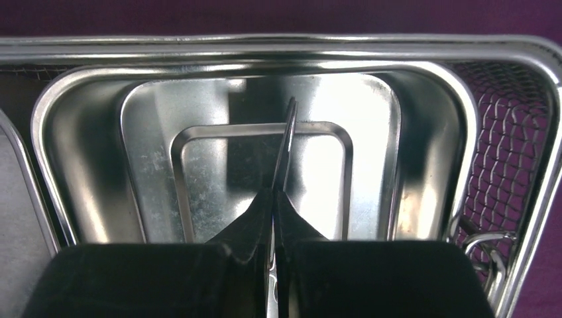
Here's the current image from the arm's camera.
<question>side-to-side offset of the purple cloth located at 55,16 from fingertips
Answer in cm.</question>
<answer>left by 9.9</answer>
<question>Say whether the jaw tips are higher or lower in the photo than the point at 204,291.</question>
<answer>higher</answer>
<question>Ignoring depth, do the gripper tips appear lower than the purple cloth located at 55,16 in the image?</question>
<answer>yes</answer>
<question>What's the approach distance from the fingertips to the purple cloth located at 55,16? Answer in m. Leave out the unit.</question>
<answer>0.054</answer>
